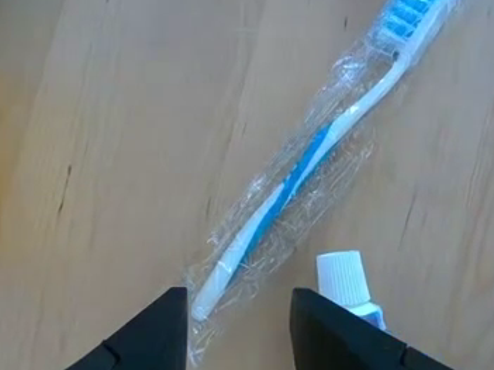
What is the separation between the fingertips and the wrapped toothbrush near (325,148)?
around 9.3 centimetres

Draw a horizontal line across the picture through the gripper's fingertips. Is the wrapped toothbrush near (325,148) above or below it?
above

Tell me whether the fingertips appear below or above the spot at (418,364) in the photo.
above

